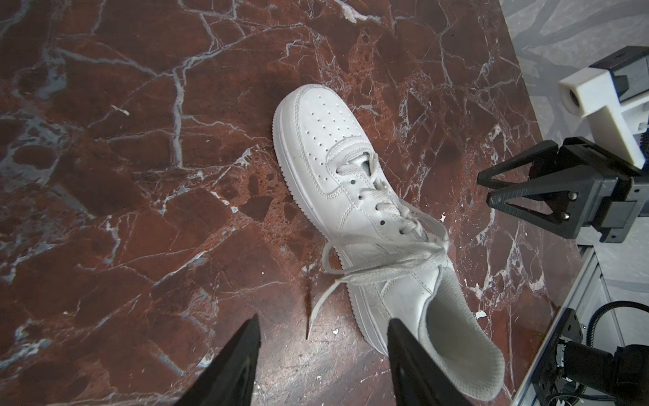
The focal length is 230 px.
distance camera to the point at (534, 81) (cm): 55.4
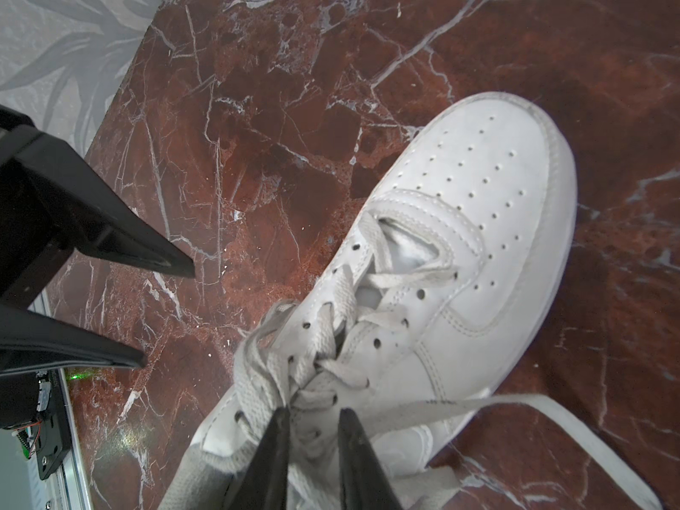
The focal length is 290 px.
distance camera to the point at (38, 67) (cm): 39.7
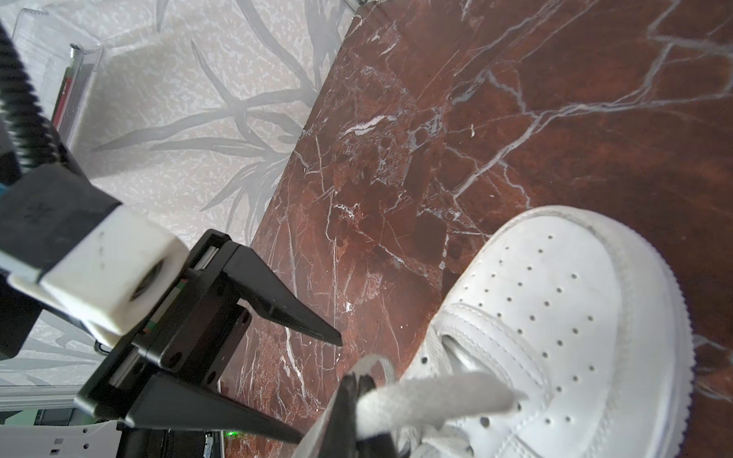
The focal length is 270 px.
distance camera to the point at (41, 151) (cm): 12.5
